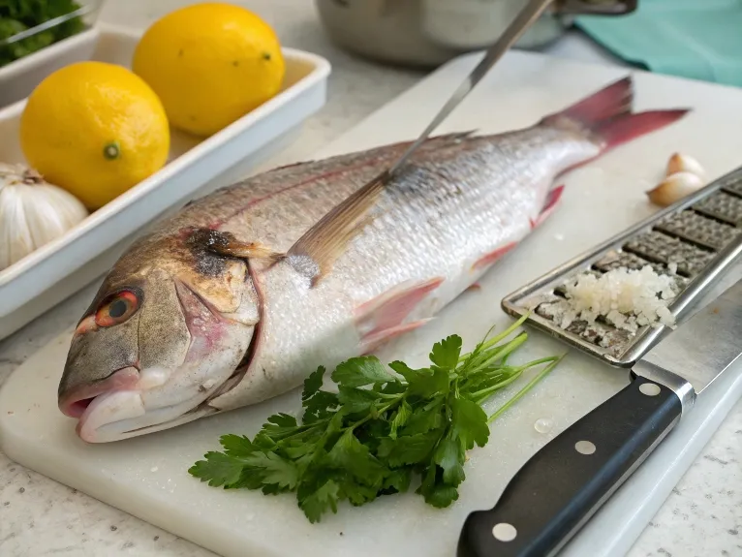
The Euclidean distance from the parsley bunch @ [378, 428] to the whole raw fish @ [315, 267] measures 7.9 cm.
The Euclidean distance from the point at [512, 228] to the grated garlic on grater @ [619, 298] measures 7.5 cm.
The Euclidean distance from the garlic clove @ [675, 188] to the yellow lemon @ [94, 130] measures 28.3 cm.
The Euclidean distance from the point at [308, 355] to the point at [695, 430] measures 15.5 cm.
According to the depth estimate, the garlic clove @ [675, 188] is 64.5 cm from the camera.
